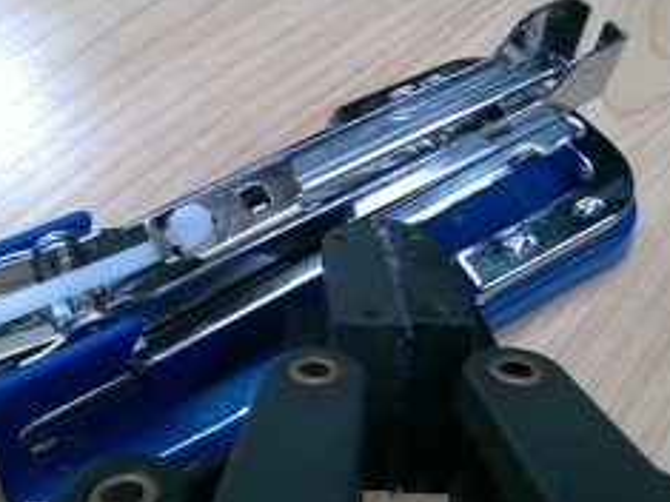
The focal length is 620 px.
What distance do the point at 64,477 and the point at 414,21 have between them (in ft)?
0.497

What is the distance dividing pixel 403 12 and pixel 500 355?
0.139 meters

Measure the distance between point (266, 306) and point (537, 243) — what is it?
52 millimetres

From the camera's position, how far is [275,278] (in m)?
0.105

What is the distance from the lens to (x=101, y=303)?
0.091 m

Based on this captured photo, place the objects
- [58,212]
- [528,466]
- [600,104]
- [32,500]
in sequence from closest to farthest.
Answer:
[528,466] → [32,500] → [58,212] → [600,104]

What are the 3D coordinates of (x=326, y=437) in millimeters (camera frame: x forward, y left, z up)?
(60, 1, -18)

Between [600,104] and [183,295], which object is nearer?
[183,295]

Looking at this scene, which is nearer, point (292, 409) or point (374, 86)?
point (292, 409)

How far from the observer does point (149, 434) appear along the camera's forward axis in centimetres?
9.6

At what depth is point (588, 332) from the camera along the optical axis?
0.407ft

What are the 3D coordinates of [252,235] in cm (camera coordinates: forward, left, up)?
(9.9, 1.3, 0.2)

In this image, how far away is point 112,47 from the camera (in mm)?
176

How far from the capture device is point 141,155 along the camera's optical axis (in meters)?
0.151

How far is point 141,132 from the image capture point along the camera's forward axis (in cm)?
15.6

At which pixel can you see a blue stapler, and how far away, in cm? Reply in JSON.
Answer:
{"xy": [181, 278], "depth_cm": 9.5}

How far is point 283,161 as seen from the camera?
0.109 m
